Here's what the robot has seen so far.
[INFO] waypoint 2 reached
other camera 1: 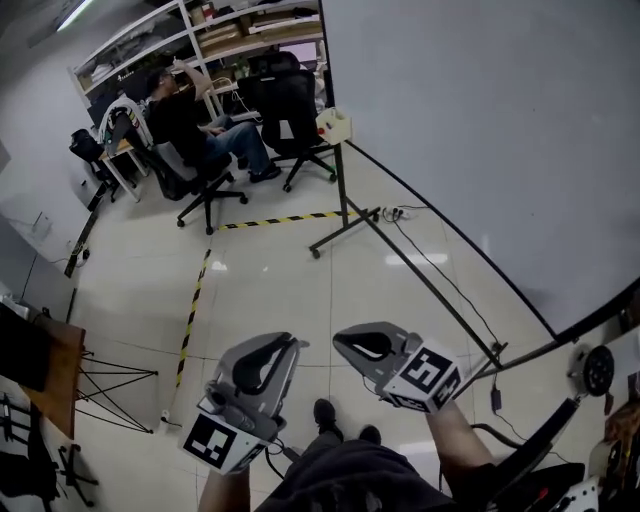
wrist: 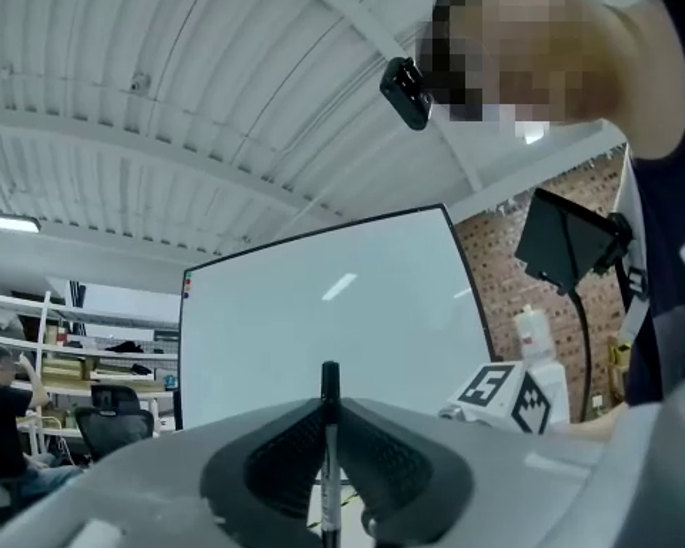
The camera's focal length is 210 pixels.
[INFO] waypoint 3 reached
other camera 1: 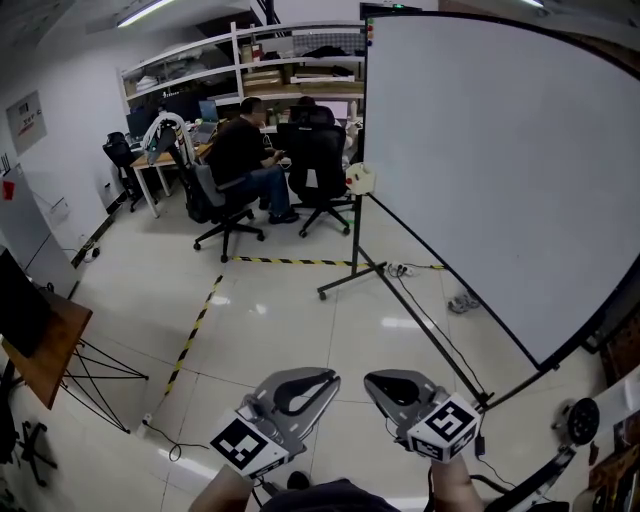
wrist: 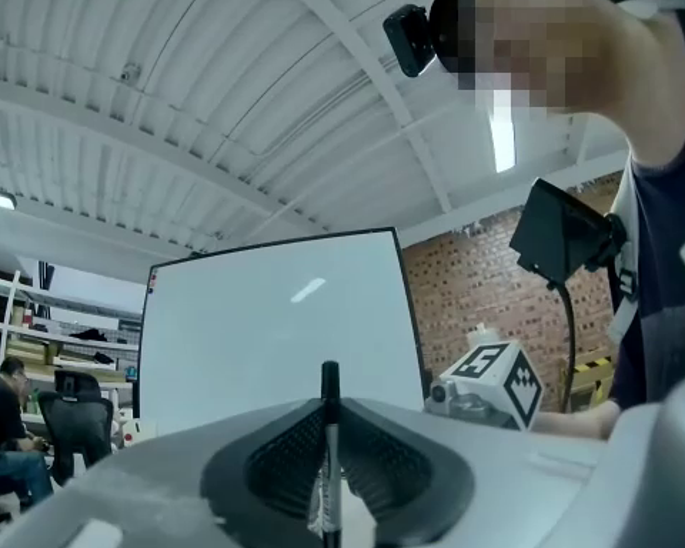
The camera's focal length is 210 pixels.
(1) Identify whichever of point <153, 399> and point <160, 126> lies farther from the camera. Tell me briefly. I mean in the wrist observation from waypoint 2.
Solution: Depth comparison of point <153, 399> and point <160, 126>: the farther is point <153, 399>.
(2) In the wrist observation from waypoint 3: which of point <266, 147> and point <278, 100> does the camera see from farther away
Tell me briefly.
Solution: Of the pair point <266, 147> and point <278, 100>, the one farther out is point <266, 147>.
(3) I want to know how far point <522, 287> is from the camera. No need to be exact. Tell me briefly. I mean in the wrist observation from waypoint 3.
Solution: The depth of point <522, 287> is 1.9m.
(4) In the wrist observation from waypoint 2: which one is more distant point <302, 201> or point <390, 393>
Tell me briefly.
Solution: Between point <302, 201> and point <390, 393>, the one lying at greater depth is point <302, 201>.
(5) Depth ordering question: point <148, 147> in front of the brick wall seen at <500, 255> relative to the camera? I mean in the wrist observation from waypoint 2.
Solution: yes
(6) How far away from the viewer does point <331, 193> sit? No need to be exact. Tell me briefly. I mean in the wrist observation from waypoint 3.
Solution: The estimated depth of point <331, 193> from the camera is 2.2m.
